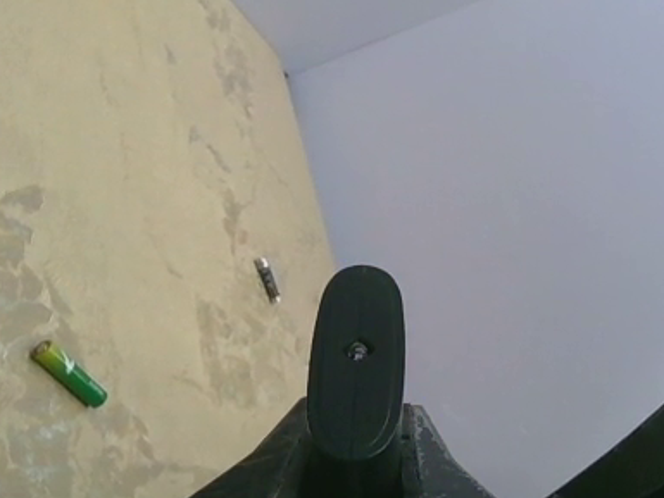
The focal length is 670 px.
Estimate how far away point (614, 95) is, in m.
0.861
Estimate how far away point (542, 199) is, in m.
0.864
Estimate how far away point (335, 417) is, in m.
0.099
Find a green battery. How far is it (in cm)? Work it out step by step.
Position in the image: (49, 355)
Edges: (37, 344), (102, 404)
Span in pixels = sqrt((102 - 37)^2 + (404 - 344)^2) = 88 px
Physical span: about 4.4 cm
Distance = focal length * physical span / span in pixels = 670 * 4.4 / 88 = 33.5 cm
